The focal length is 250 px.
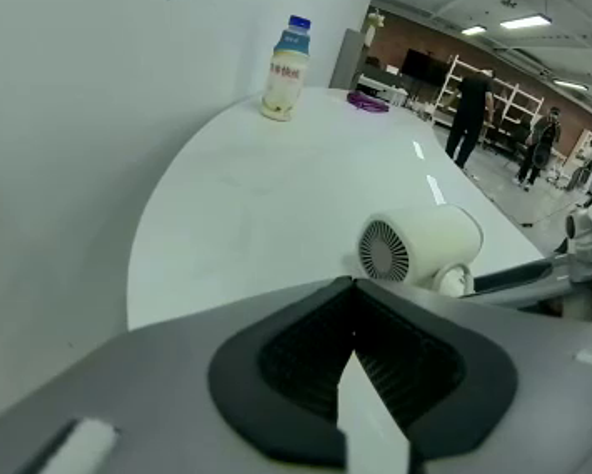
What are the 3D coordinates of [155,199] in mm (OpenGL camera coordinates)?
(-140, 31, -245)

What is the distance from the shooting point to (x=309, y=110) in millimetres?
561

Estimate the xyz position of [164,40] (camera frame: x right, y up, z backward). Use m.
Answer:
(-0.172, 0.217, -0.233)

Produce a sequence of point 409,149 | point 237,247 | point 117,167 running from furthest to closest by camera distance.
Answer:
point 409,149, point 117,167, point 237,247

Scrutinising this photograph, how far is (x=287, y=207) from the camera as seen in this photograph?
286 millimetres

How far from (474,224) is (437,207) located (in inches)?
1.77

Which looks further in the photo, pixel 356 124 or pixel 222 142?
pixel 356 124

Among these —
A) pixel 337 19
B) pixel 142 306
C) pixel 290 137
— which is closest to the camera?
pixel 142 306

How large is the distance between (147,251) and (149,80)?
20.4 cm

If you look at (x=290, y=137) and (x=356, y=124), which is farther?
(x=356, y=124)

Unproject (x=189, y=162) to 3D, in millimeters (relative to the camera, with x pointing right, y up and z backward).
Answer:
(-133, 84, -297)

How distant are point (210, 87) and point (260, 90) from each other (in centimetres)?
22.6

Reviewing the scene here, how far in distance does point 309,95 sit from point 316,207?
53.7cm

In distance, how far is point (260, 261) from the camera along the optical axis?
0.227m

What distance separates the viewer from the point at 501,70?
9.416ft

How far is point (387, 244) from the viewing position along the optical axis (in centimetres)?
19.8

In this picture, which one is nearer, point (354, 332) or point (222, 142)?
point (354, 332)

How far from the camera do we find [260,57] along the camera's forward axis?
46.9cm

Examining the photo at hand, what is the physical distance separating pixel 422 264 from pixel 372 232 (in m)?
0.050

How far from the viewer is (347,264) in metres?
0.246

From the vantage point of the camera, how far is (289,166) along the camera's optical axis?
1.155 ft

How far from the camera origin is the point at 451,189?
0.430m

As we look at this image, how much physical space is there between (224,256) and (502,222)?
46.7 centimetres
